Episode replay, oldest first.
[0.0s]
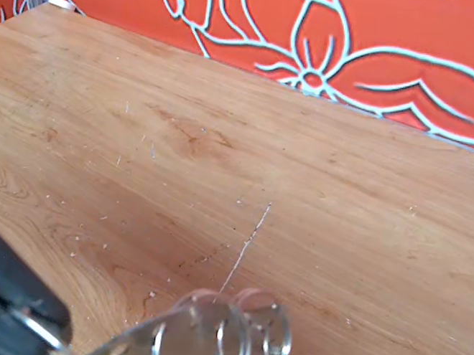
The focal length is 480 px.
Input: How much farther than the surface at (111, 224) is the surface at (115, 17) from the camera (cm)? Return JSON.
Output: {"result_cm": 34.1}
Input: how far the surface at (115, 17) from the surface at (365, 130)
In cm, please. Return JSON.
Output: {"result_cm": 43.8}
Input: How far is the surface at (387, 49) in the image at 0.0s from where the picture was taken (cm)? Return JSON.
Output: {"result_cm": 57.5}
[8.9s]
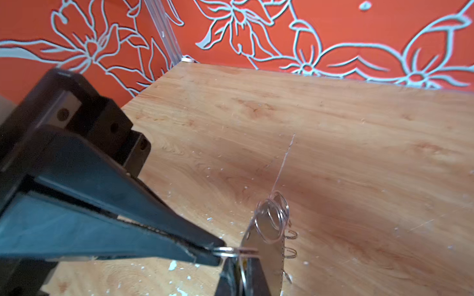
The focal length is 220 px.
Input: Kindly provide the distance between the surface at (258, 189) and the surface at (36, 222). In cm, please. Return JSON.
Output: {"result_cm": 30.3}
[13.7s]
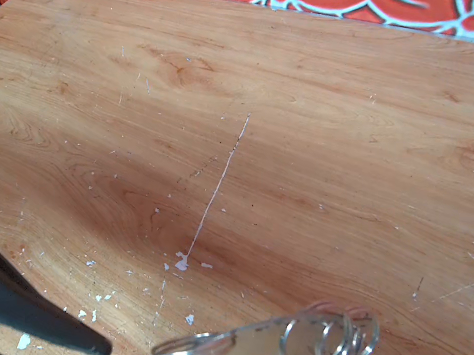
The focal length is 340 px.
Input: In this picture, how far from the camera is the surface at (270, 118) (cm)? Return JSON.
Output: {"result_cm": 37.9}
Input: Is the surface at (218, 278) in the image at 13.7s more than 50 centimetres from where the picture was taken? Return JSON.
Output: {"result": false}
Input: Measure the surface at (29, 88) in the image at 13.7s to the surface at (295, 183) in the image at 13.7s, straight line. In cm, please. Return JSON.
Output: {"result_cm": 37.6}
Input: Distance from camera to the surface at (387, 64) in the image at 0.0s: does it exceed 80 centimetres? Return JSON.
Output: {"result": false}
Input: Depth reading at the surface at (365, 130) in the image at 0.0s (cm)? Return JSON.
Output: {"result_cm": 56.3}
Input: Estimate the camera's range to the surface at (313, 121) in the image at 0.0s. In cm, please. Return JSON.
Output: {"result_cm": 57.1}
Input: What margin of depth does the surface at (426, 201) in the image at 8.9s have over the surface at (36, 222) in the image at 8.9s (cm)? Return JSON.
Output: {"result_cm": 20.1}
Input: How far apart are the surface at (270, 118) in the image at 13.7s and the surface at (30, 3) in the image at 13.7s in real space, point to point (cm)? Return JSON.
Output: {"result_cm": 51.6}
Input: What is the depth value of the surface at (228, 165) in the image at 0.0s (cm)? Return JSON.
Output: {"result_cm": 50.1}
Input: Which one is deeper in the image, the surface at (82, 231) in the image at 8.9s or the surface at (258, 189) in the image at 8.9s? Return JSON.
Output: {"result": "surface at (258, 189) in the image at 8.9s"}
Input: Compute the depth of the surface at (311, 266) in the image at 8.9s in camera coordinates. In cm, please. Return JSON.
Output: {"result_cm": 26.9}
